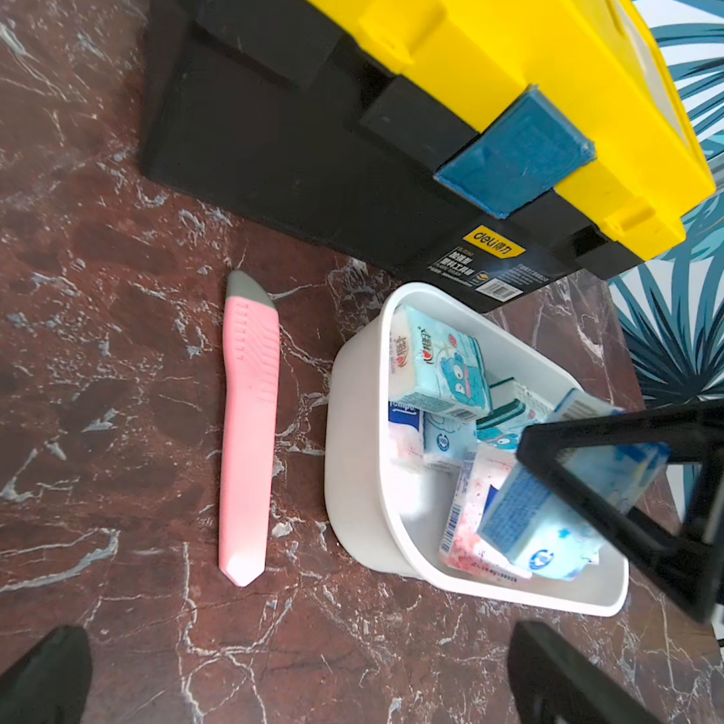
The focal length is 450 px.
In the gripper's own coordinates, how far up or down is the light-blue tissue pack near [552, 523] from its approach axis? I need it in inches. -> The up/down offset of the light-blue tissue pack near [552, 523] from the tool axis, in the gripper frame, is 2.4 inches down.
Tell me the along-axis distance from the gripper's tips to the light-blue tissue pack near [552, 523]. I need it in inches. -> 3.9 inches along the approach axis.
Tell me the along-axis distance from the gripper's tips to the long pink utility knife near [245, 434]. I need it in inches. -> 5.3 inches along the approach axis.
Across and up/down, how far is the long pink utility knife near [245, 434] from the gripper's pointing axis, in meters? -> The gripper should go 0.028 meters left and 0.037 meters down.
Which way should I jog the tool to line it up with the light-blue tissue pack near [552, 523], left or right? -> I'm going with right.
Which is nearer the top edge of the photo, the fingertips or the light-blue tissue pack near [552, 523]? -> The light-blue tissue pack near [552, 523] is closer to the top edge than the fingertips.
